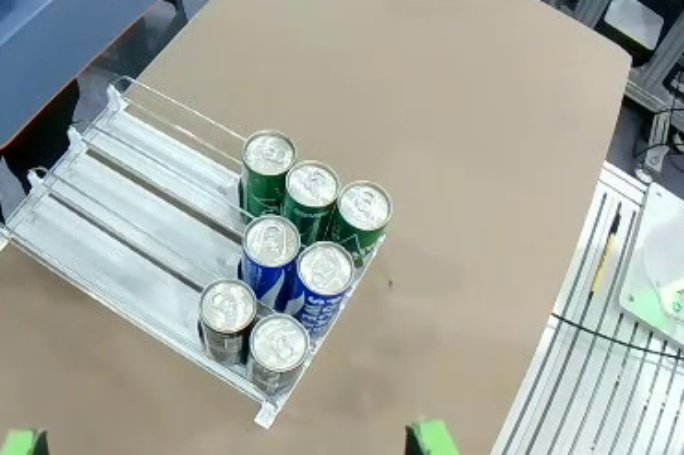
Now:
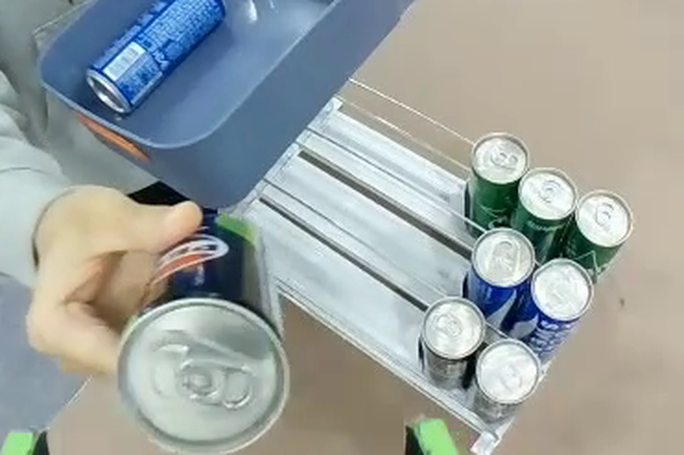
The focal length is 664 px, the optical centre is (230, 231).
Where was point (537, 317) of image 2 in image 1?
[304, 294]
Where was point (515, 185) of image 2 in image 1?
[282, 176]
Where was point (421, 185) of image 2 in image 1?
[200, 180]
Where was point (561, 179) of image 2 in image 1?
[326, 171]
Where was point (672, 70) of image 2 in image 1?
[444, 74]
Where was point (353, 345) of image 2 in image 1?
[139, 328]
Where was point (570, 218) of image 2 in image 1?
[334, 205]
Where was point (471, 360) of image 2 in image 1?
[245, 334]
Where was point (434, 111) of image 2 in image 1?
[214, 112]
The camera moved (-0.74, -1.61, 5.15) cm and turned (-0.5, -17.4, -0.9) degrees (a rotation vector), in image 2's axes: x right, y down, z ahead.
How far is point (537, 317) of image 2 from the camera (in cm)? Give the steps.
Same point in image 1: (304, 294)
Lens distortion: too large to triangulate
Estimated depth ≈ 49.3 cm
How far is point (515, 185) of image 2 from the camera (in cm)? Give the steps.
Same point in image 1: (282, 176)
Lens distortion: too large to triangulate
Estimated depth ≈ 53.8 cm
